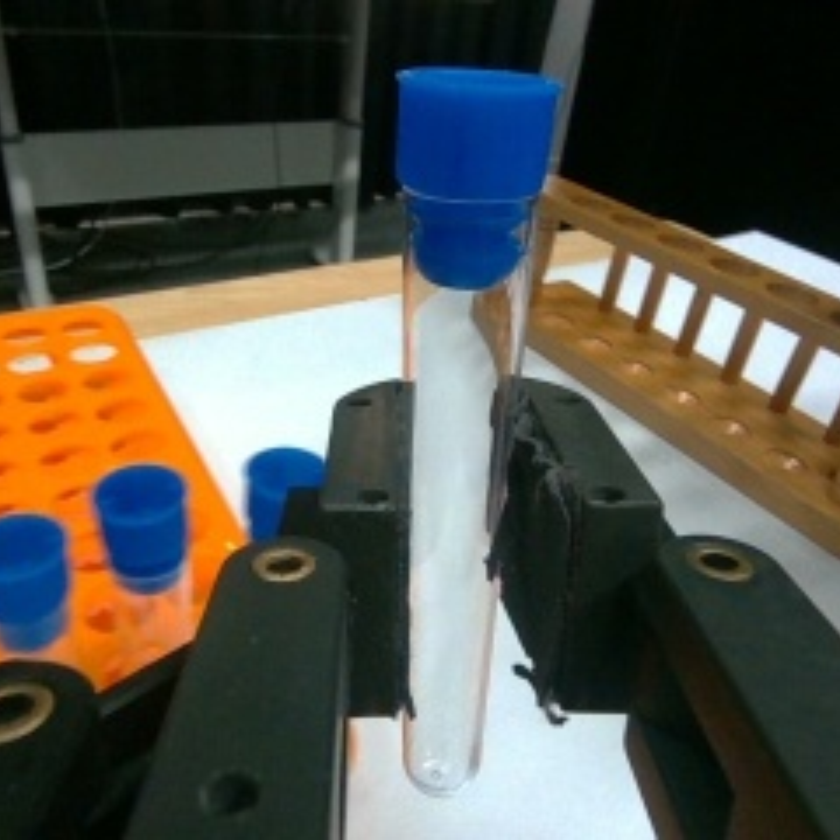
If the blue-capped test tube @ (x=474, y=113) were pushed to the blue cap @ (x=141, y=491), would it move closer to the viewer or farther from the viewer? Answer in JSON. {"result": "farther"}
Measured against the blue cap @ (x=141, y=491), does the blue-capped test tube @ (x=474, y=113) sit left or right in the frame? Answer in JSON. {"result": "right"}
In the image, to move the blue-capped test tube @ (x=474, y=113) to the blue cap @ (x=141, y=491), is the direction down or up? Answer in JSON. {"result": "down"}
